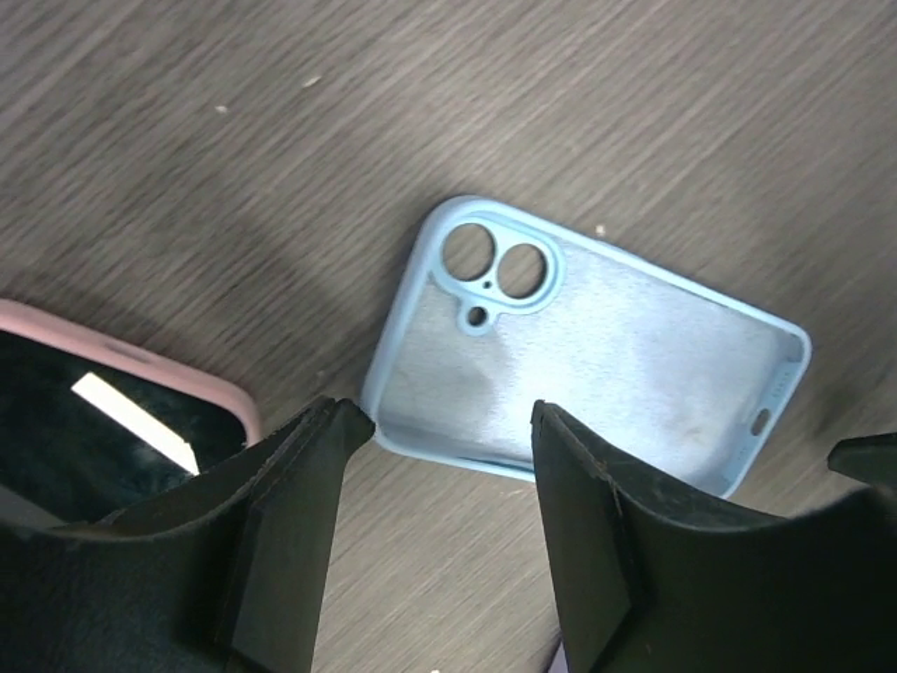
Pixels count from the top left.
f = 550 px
Question: Pushing the pink phone case @ (20, 318) from its right side in the image, would it travel toward the edge or the middle of the photo?
Answer: the edge

Question: Pushing it away from the image centre, which direction does the light blue case @ (683, 375) go: right or left?
Answer: right

